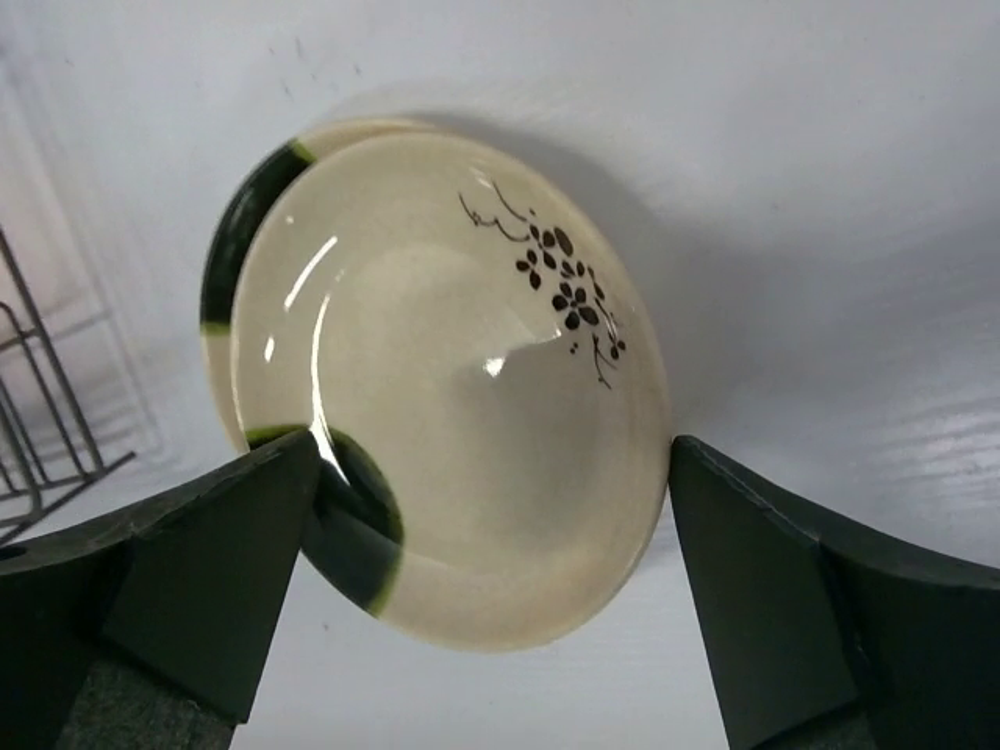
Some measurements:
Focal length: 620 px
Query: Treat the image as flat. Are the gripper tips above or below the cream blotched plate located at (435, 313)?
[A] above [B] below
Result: B
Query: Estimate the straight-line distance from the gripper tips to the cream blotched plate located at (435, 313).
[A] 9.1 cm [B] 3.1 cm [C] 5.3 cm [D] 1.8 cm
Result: C
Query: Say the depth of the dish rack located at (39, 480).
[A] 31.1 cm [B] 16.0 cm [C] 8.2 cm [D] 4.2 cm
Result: A
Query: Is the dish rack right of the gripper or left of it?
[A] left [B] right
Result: A
